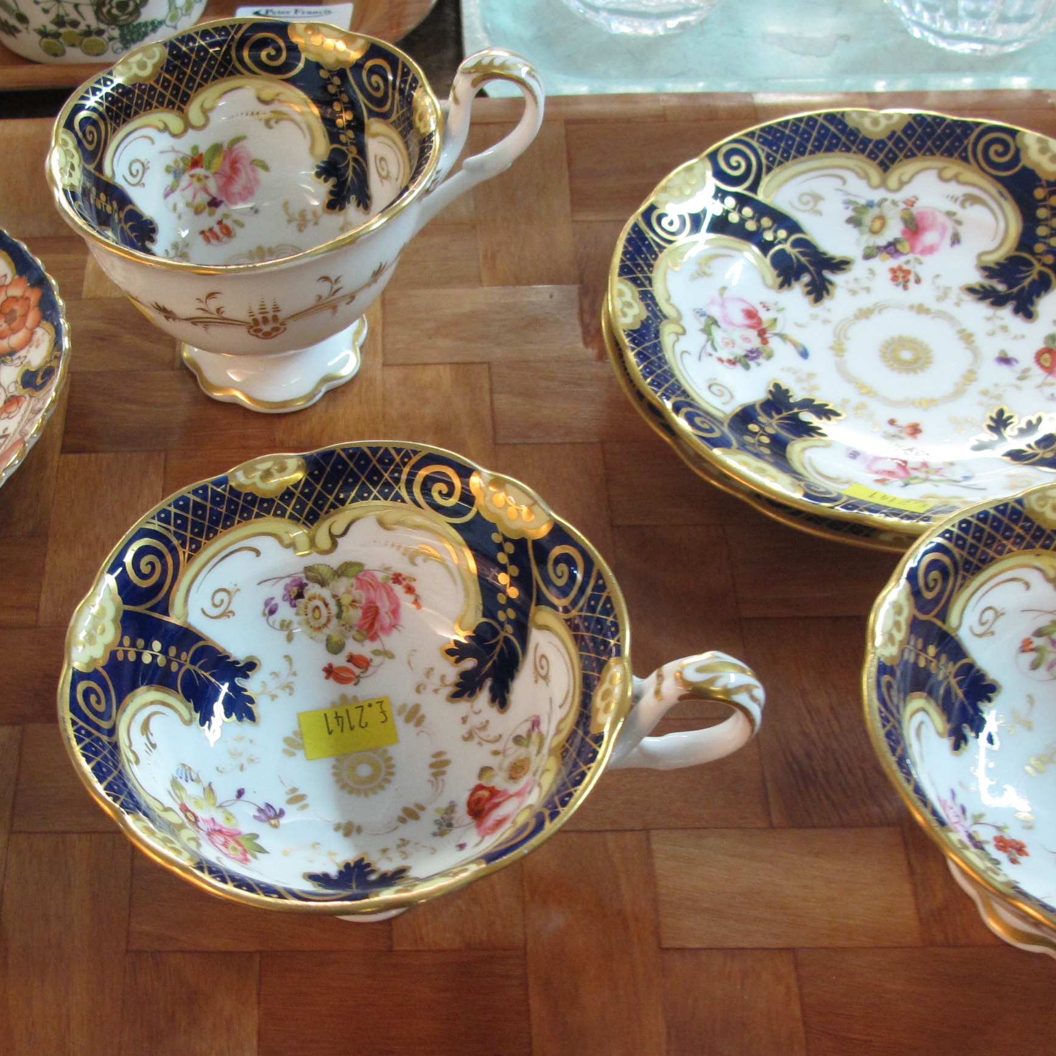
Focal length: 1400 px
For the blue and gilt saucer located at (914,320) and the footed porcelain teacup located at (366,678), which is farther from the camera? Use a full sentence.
From the camera's viewpoint, the farther of the blue and gilt saucer located at (914,320) and the footed porcelain teacup located at (366,678) is the blue and gilt saucer.
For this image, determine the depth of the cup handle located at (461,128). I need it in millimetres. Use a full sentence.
The depth of the cup handle located at (461,128) is 297 mm.
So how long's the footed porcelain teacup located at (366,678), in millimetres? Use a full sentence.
Physically, the footed porcelain teacup located at (366,678) is about 124 mm in length.
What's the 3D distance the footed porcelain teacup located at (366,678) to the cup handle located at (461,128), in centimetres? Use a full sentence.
A straight line from the footed porcelain teacup located at (366,678) to the cup handle located at (461,128) would be 11.9 cm long.
